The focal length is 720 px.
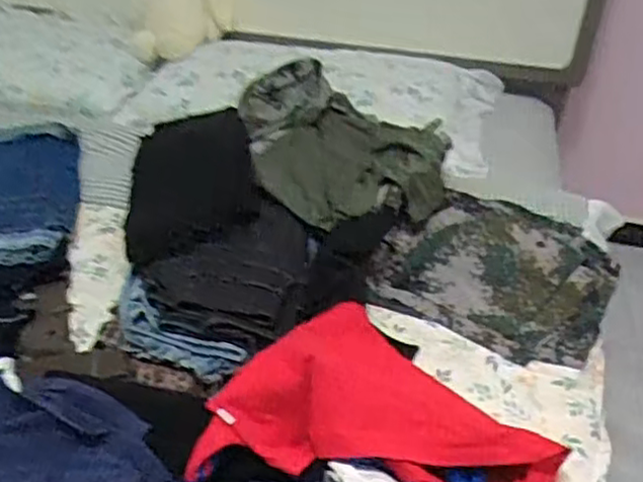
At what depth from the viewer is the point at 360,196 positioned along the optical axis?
112.7cm

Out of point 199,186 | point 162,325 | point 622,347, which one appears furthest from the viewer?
point 622,347

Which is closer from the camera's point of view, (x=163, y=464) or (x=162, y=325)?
(x=163, y=464)

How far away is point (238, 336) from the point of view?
936 millimetres

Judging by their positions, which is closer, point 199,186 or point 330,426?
point 330,426

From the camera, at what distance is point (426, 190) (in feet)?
3.87

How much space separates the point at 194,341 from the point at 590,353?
1.792 ft

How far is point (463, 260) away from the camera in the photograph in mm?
1139

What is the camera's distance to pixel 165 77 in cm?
152.4

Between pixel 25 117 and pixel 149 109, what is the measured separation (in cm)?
25.7

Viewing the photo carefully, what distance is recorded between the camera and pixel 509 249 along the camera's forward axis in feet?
3.69

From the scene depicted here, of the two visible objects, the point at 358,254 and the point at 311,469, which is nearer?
the point at 311,469

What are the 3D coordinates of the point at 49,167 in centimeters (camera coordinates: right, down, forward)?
(-47.1, -12.7, 123.4)

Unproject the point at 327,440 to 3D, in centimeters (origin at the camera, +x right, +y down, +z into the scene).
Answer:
(0.7, 21.9, 78.8)

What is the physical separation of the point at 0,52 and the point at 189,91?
44.3 centimetres

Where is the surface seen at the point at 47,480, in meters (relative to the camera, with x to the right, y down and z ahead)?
(-0.290, 0.253, 0.752)

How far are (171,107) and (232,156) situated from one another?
0.901 ft

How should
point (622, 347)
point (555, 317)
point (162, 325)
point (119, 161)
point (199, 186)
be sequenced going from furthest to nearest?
point (622, 347) > point (119, 161) > point (199, 186) > point (555, 317) > point (162, 325)

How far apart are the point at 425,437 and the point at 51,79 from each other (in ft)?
3.85

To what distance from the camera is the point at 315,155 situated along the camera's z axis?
3.986 ft

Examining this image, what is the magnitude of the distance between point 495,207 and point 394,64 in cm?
50.4

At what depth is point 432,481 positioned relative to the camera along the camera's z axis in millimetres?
800

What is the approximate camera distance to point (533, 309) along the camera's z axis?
3.537 feet
